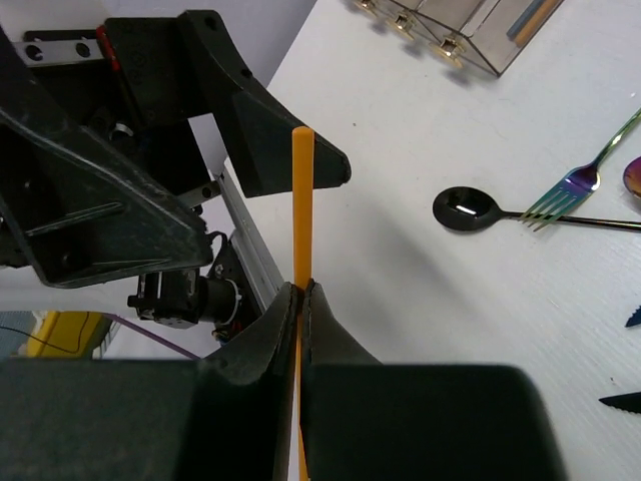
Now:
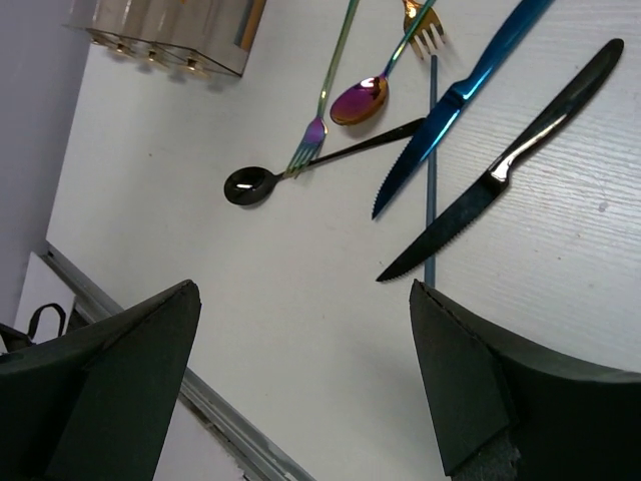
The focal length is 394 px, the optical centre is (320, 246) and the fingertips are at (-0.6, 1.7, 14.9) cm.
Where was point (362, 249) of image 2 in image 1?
[591, 350]
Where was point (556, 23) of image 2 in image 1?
out of view
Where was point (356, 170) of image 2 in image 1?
[621, 252]
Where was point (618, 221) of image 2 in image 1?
out of view
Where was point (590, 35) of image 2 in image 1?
out of view
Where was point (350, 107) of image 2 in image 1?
out of view
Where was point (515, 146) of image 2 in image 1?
out of view
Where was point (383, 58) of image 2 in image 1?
out of view
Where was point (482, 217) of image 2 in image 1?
out of view
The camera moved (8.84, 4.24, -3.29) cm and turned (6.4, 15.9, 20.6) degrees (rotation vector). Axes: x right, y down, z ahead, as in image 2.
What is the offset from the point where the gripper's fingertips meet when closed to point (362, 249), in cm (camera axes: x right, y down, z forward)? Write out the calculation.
Same point in image 1: (591, 350)
Lens distortion: small
Without the rotation = (591, 350) rotated by (-6.4, -15.9, -20.6) degrees = (481, 306)
Parallax in x = 481 - 362 = 119 px
Pixels from centre = 481 - 320 = 161 px
Depth = (focal length · move right - pixels from centre · move ahead) / parallax = (394 · 8.84 - 161 · (-3.29)) / 119 = (3482.96 - (-529.69)) / 119 = 4012.65 / 119 = 33.7 cm
Right of the camera = (x - centre x) · depth / focal length = (362 - 320) · 33.7 / 394 = 3.6 cm
Down from the camera = (y - centre y) · depth / focal length = (249 - 246) · 33.7 / 394 = 0.3 cm
From the fingertips = (right, down, depth) - fingertips = (3.6, 0.3, 33.7) - (-0.6, 1.7, 14.9) = (4.2, -1.4, 18.8) cm
If I closed now, would that point be between the fingertips? no
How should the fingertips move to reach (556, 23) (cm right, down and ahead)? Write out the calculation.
Same point in image 1: out of view, so can't triangulate
Estimated depth ≈ 25.7 cm
Right of the camera ≈ 15.6 cm
Down from the camera ≈ -14.8 cm
From the fingertips = (right, down, depth) - fingertips = (15.6, -14.8, 25.7) - (-0.6, 1.7, 14.9) = (16.2, -16.5, 10.8) cm
If I closed now, would that point be between the fingertips? no
